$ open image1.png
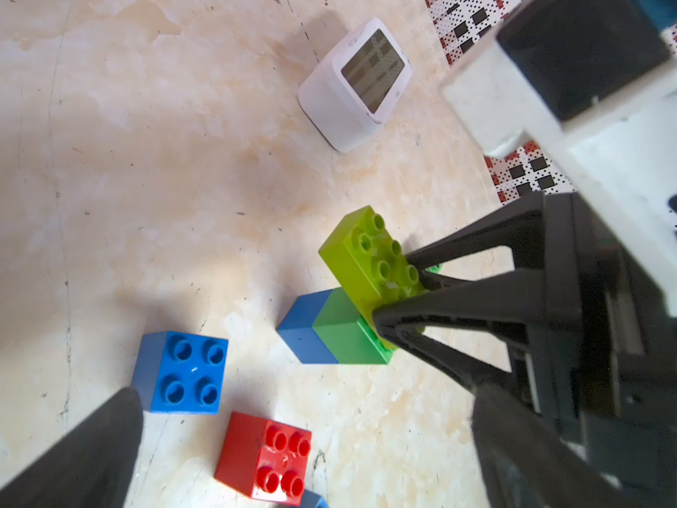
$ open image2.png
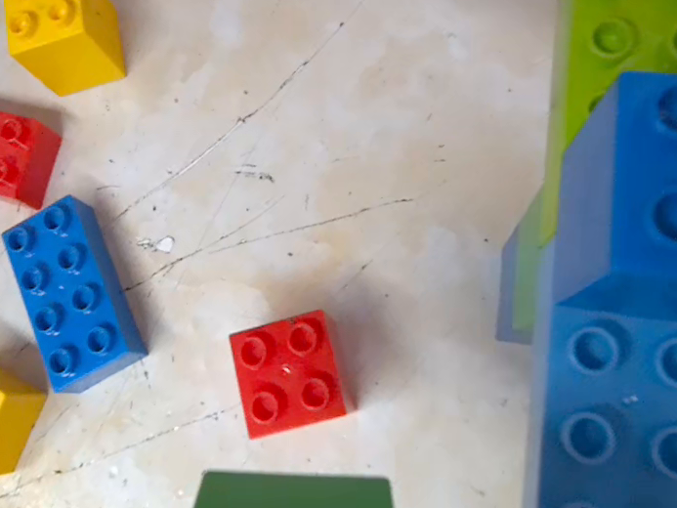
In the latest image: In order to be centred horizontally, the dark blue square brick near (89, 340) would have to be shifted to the right.
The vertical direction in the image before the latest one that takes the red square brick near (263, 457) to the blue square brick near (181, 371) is up.
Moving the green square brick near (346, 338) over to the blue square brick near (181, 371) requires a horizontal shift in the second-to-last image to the left.
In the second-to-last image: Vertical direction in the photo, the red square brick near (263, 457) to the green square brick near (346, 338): up.
